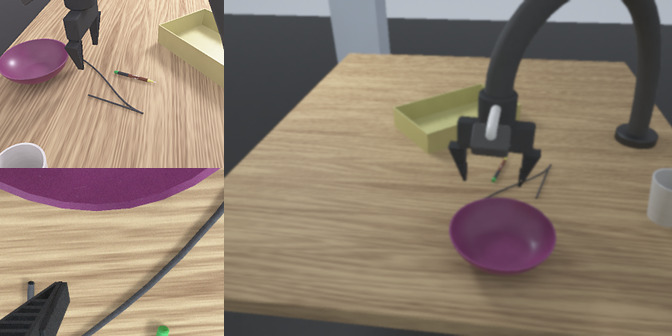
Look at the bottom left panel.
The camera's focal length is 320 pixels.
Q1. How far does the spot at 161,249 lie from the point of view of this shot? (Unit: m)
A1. 0.19

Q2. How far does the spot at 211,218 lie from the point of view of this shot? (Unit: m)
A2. 0.17

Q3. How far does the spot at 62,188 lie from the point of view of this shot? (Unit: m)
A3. 0.14

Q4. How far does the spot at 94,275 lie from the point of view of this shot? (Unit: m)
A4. 0.20

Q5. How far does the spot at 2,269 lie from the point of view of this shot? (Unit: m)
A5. 0.21

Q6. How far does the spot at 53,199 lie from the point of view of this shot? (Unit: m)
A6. 0.14

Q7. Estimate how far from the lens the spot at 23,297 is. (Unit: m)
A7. 0.22

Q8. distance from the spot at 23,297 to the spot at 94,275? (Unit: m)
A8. 0.05

